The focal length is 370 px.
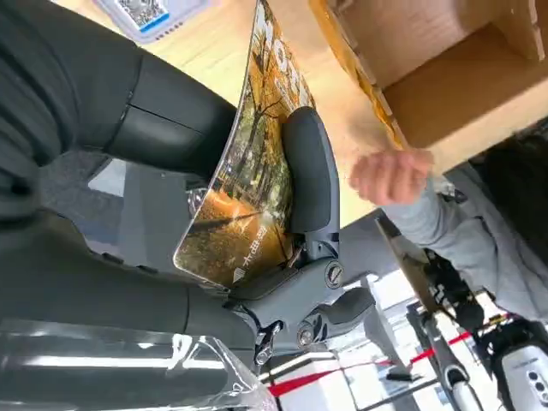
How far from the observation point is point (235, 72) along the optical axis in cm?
31.6

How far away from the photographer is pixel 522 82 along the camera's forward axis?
227mm

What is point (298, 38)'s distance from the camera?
0.308 m

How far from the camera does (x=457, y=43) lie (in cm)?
25.9

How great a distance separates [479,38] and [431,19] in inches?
1.56

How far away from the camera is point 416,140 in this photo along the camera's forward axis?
0.812 feet

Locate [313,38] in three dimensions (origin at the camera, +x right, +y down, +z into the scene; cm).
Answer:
(3.4, -14.1, 31.3)

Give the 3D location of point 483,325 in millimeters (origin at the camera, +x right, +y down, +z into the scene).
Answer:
(947, 545, 1604)

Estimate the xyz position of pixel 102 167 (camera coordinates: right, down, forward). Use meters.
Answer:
(-0.594, -0.132, 1.324)

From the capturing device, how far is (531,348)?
141.6cm

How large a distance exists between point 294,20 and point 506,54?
0.157 m

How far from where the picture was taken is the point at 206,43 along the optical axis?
287 millimetres

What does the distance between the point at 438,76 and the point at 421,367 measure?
132.29 inches

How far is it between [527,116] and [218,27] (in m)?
0.510

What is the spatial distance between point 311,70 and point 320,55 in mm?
16

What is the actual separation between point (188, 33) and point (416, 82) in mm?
171

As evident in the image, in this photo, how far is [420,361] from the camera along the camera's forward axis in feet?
10.087

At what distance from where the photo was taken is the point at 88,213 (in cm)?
155.0
